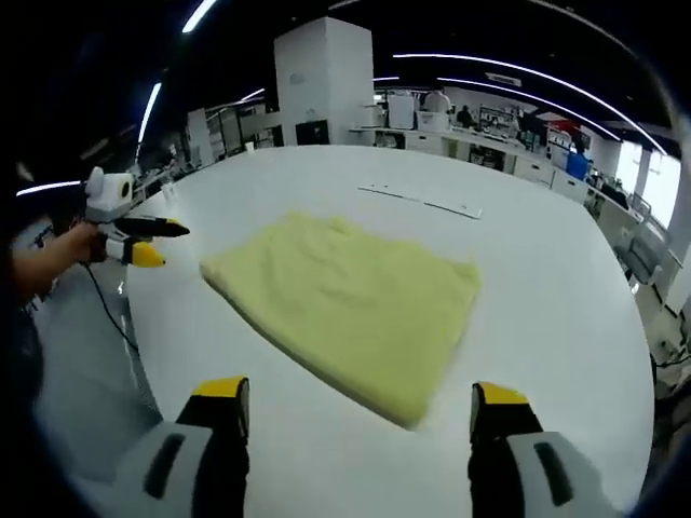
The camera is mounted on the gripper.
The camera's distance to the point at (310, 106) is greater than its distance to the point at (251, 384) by 205.2 centimetres.
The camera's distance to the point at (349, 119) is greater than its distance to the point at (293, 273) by 208.9 centimetres.
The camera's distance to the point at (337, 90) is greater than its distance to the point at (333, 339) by 185.1 centimetres.
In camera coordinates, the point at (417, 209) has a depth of 43.0 centimetres.
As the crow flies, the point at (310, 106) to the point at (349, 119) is 53.7 centimetres.
